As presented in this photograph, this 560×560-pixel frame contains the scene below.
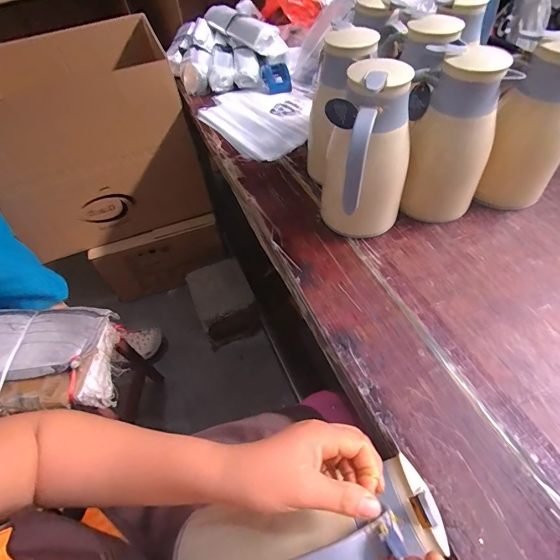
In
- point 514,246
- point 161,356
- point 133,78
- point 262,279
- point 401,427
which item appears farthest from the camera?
point 262,279

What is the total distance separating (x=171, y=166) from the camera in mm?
1143

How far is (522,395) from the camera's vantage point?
1.426 feet

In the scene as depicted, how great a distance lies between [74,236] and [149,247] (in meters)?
0.25

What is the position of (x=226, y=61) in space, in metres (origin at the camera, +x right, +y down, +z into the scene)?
(-0.152, -0.622, 0.983)

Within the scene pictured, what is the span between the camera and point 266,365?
1.30 meters

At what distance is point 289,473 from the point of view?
25.9 centimetres

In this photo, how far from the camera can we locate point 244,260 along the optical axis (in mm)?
1393

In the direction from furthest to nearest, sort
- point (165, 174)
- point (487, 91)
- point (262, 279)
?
point (262, 279)
point (165, 174)
point (487, 91)

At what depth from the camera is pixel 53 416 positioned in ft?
1.05

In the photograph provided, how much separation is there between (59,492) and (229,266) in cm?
97.3

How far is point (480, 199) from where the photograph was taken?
635 millimetres

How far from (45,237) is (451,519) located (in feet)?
4.32

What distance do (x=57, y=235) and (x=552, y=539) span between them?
138.7 centimetres

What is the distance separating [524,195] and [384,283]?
315 mm

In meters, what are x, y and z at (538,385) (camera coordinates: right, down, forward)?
(0.331, 0.136, 0.442)

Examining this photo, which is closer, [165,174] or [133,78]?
[133,78]

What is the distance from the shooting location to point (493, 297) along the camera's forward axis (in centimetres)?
51.7

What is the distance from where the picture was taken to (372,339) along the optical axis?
1.625ft

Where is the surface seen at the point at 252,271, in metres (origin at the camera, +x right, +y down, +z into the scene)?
(-0.113, -0.035, 1.399)

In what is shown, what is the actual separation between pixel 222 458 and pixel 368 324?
305 millimetres

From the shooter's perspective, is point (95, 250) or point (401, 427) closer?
point (401, 427)

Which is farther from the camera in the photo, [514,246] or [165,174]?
[165,174]
